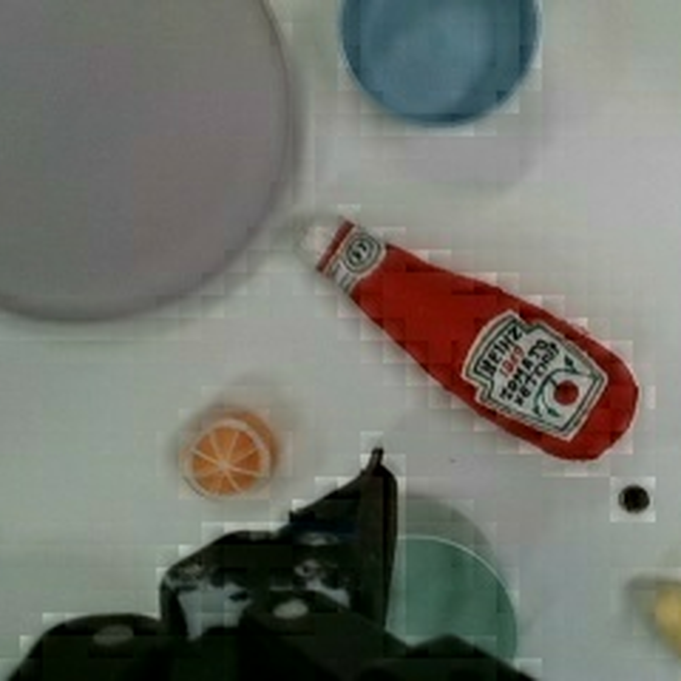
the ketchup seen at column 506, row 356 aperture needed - 6 cm
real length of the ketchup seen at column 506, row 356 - 21 cm
